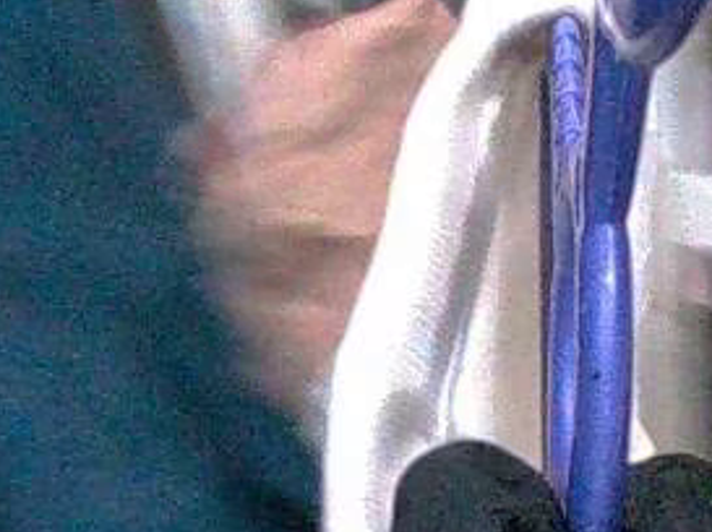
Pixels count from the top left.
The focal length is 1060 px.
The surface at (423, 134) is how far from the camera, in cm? 14.0 centimeters or so.
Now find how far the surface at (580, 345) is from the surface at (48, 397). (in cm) Approximately 26.0 centimeters.
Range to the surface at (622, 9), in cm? Maybe 7.4 centimeters.
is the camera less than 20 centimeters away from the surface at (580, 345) Yes.
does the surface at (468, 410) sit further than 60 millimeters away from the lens Yes.
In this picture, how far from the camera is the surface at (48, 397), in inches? Somewhere near 12.7 inches.
